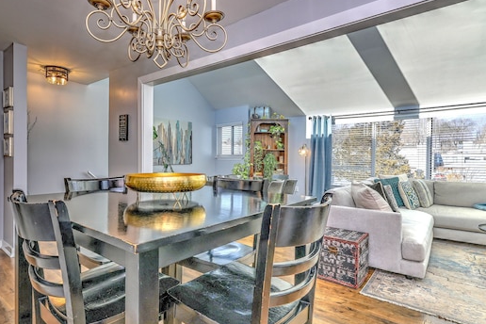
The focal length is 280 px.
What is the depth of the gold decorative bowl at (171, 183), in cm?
120.3
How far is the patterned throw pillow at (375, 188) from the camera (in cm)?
325.8
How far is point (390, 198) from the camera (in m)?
3.26
